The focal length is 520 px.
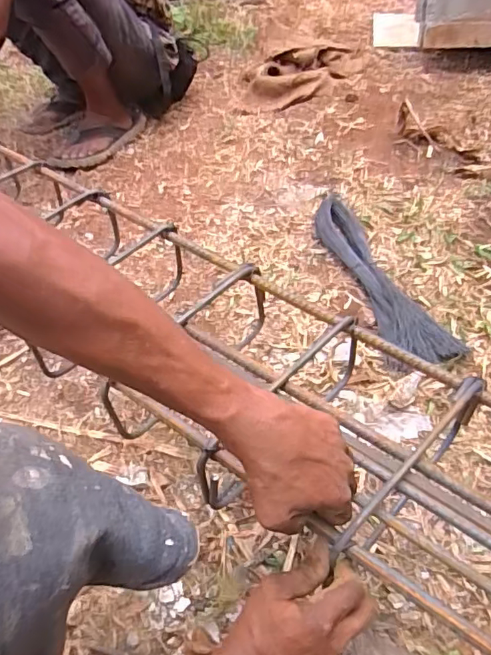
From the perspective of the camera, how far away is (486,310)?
0.835 metres

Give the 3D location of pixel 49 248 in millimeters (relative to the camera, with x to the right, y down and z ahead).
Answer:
(-107, -42, 297)

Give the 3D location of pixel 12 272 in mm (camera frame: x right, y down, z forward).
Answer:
(-121, -27, 281)

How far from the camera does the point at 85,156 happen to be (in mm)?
1235

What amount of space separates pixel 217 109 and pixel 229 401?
3.834 ft

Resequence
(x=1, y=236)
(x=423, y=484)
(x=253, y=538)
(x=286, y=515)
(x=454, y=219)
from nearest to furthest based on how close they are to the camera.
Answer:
(x=1, y=236) → (x=286, y=515) → (x=423, y=484) → (x=253, y=538) → (x=454, y=219)

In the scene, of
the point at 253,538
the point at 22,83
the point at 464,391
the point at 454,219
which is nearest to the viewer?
the point at 464,391

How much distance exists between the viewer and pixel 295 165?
1144 mm

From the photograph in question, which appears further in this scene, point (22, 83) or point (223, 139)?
point (22, 83)

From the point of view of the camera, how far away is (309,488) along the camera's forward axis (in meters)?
0.356

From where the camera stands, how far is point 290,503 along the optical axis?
1.159 feet

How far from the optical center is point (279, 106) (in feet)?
4.299

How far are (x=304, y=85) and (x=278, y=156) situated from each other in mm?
294

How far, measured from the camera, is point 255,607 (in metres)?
0.373

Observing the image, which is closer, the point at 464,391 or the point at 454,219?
the point at 464,391

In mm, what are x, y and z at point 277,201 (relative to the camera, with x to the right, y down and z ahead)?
(68, -250, 1090)

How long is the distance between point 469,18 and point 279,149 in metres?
0.656

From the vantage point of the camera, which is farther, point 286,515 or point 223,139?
point 223,139

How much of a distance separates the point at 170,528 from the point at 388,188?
916 mm

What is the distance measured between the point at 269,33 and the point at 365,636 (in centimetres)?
145.6

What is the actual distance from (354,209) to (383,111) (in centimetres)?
34.8

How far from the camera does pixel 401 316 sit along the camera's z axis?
79.8cm

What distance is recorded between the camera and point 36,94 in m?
1.536
